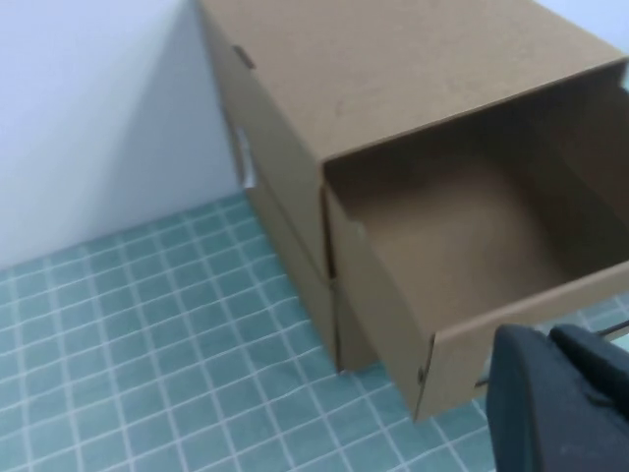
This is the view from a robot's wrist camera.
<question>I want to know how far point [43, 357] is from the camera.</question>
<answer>about 71 centimetres</answer>
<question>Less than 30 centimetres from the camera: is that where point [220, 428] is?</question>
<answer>no</answer>
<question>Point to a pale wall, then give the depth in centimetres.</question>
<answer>[89, 118], 72 centimetres</answer>
